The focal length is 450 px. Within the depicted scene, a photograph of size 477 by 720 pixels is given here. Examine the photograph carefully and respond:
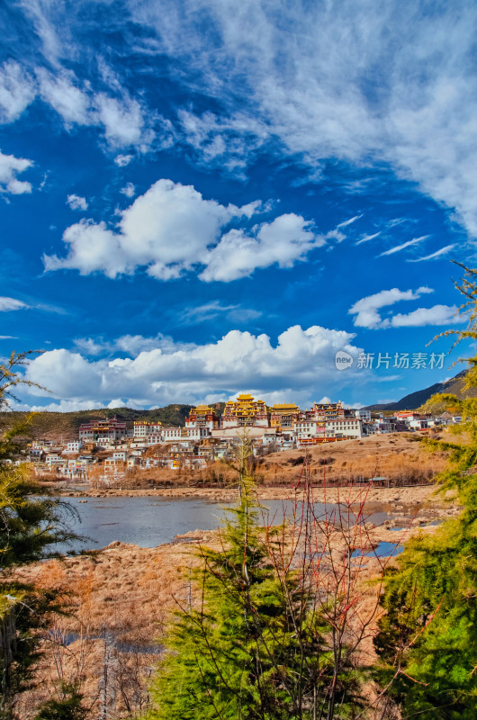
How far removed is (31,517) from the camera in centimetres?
782

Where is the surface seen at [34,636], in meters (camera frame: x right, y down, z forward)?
(-3.32, 4.51, 7.35)

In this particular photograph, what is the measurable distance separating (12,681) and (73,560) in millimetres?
21143

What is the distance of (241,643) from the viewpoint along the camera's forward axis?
5832 mm

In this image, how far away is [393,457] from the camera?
7994 centimetres

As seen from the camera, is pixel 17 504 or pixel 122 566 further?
pixel 122 566

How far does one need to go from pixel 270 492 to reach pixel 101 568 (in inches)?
1828

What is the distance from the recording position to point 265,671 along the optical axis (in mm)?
5133

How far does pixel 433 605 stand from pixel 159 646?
10.3 m

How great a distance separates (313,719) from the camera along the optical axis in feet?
7.04

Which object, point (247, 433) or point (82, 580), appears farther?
point (82, 580)

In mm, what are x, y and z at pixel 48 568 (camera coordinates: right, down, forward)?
(-9985, 10929, 23641)

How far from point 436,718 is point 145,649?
1010 centimetres

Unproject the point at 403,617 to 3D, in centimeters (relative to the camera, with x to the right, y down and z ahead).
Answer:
(273, 426, 745)

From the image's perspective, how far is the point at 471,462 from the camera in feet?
23.4

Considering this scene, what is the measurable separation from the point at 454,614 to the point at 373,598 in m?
11.4

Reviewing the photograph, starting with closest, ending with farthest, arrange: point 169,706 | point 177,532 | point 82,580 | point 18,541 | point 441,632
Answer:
point 169,706, point 441,632, point 18,541, point 82,580, point 177,532

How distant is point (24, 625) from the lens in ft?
24.3

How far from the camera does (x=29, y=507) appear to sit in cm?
788

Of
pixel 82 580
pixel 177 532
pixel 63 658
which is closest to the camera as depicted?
pixel 63 658

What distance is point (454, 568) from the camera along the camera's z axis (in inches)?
253

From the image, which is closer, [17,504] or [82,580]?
[17,504]

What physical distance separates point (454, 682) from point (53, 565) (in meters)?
23.8
